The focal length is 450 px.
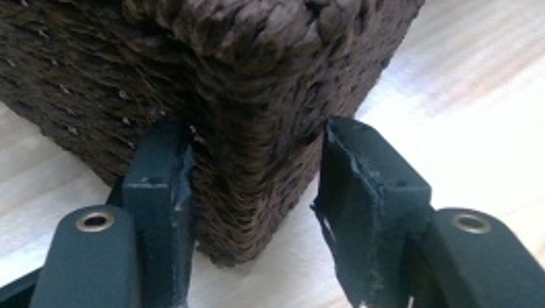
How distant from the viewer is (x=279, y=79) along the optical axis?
0.074 metres

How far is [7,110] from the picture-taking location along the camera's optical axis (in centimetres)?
18.2

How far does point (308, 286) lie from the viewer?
0.163 m

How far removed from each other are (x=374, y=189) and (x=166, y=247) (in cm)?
3.8

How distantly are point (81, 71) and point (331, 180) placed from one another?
6.9cm

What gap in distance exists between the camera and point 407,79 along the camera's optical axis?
0.696 feet

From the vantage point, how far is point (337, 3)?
0.237ft

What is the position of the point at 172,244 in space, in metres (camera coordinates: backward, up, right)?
(-0.076, -0.016, -0.017)

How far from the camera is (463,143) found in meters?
0.199

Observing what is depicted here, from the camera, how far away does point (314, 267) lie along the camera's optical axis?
6.56 inches

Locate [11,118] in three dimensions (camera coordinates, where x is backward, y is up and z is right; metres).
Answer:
(-0.181, 0.015, -0.111)

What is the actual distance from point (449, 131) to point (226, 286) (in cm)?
11.6

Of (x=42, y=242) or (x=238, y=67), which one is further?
(x=42, y=242)

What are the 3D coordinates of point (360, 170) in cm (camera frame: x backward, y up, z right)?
(-8.6, -0.3, 1.6)

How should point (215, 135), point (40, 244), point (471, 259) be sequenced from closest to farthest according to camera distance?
point (471, 259), point (215, 135), point (40, 244)

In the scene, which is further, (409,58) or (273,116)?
(409,58)

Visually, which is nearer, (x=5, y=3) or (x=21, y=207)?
(x=5, y=3)

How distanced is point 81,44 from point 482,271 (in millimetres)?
92

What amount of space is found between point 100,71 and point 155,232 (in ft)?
0.162

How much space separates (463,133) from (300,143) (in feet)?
0.389

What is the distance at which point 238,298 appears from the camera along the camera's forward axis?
6.22 inches

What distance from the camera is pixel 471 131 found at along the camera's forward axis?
20.2cm

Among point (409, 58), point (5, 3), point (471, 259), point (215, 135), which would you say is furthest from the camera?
point (409, 58)
